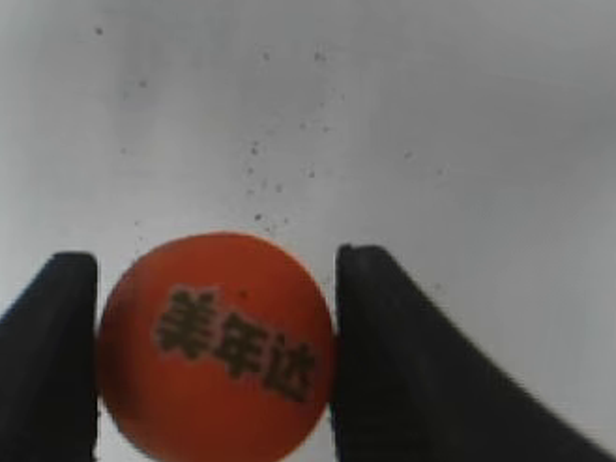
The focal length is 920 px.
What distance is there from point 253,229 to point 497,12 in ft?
0.172

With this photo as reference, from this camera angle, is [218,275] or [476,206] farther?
[476,206]

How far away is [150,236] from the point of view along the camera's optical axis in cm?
15.2

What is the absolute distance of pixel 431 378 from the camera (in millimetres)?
90

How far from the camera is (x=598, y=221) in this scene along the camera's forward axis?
161 mm

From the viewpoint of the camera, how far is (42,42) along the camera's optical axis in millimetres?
138

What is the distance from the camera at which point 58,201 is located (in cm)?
14.7

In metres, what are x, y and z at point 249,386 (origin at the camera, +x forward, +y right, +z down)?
(0.106, -0.007, 0.017)

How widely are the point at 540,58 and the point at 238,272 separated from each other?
0.069 metres

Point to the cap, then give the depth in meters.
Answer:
[216, 352], 0.105 meters

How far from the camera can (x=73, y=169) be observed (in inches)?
5.74

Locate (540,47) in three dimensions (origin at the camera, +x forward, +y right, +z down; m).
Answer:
(0.149, 0.037, -0.029)

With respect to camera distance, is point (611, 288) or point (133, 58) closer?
point (133, 58)

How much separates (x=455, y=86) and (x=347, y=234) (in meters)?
0.030

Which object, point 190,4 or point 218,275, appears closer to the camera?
point 218,275

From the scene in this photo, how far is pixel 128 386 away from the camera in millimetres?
107

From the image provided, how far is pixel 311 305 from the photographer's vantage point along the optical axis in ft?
0.372
